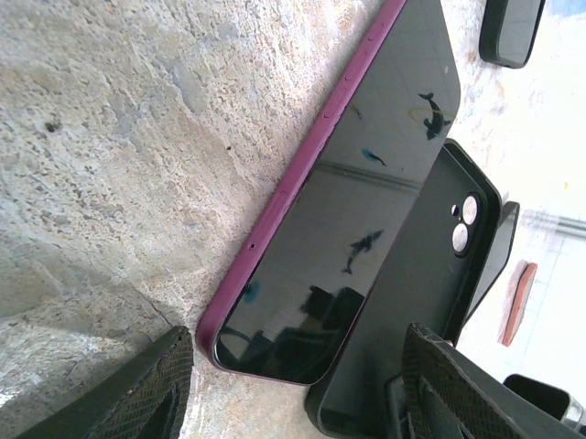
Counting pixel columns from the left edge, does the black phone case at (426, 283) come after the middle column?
Yes.
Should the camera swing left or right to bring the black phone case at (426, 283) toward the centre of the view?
Right.
